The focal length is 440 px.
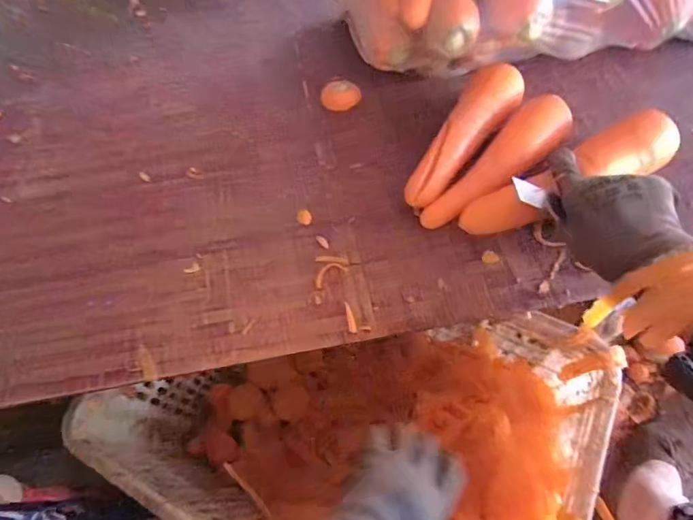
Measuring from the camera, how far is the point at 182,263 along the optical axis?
464 millimetres

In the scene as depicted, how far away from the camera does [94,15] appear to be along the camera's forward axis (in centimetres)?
69.8

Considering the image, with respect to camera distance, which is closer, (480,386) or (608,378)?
(608,378)

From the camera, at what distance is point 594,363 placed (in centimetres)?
45.0

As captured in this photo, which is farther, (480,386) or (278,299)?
(480,386)

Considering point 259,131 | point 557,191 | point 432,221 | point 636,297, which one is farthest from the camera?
point 259,131

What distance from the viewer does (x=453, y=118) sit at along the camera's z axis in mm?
487

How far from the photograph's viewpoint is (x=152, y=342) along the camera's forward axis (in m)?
0.42

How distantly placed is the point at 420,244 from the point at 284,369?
14.89 inches

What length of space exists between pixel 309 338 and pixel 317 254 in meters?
0.09

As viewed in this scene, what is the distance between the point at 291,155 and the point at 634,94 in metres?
0.43

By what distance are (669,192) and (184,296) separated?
1.472ft

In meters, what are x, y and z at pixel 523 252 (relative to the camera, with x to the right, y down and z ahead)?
(0.180, -0.007, 0.448)

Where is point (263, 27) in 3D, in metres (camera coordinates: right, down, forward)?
(-0.124, -0.349, 0.659)

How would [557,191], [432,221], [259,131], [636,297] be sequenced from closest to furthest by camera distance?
[636,297] → [557,191] → [432,221] → [259,131]

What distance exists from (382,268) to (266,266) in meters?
0.12

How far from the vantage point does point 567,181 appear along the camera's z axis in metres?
0.40

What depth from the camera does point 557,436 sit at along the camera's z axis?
487mm

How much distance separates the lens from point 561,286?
0.43 meters

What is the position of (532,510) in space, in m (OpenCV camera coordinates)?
(0.182, 0.246, 0.432)

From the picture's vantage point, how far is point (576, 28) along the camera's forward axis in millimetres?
510

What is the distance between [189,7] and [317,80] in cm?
27.3
